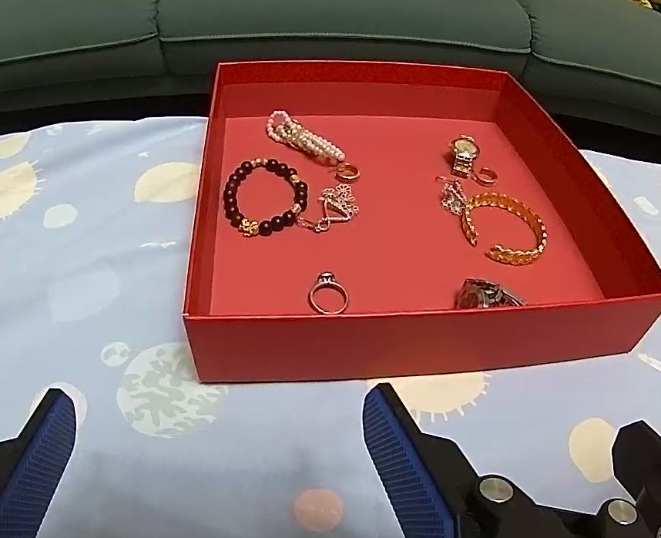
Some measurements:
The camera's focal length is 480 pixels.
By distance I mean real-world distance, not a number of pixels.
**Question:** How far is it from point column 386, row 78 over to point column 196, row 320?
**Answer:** Approx. 26.8 cm.

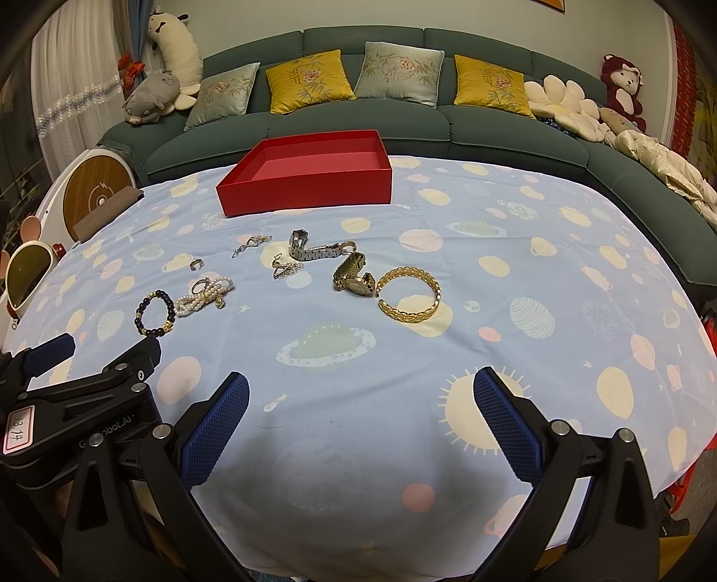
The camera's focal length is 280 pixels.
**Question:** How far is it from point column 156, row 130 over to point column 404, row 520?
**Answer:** Approx. 171.4 cm.

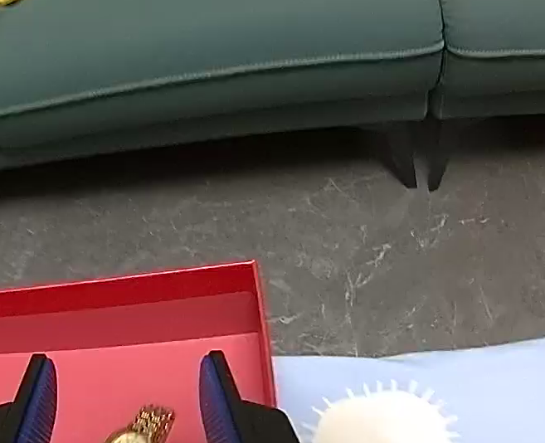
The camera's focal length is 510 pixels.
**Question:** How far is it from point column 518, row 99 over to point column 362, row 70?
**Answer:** Approx. 27.0 cm.

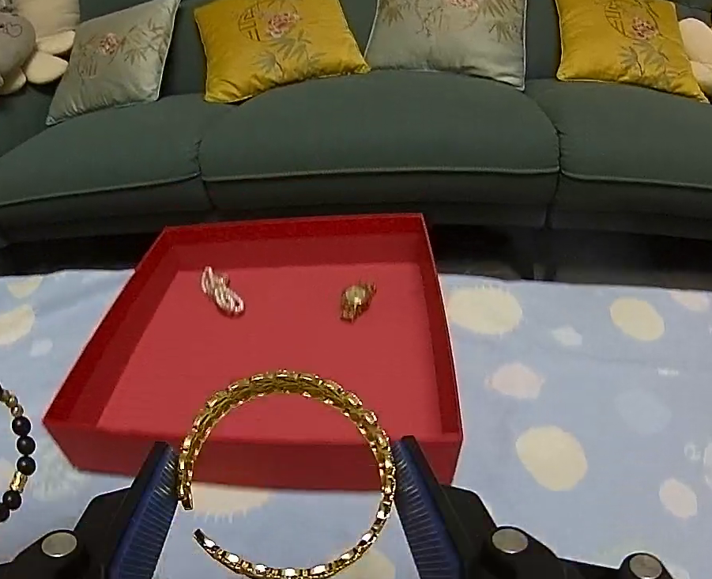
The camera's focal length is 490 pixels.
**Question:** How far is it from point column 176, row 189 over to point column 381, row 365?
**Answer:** Approx. 76.3 cm.

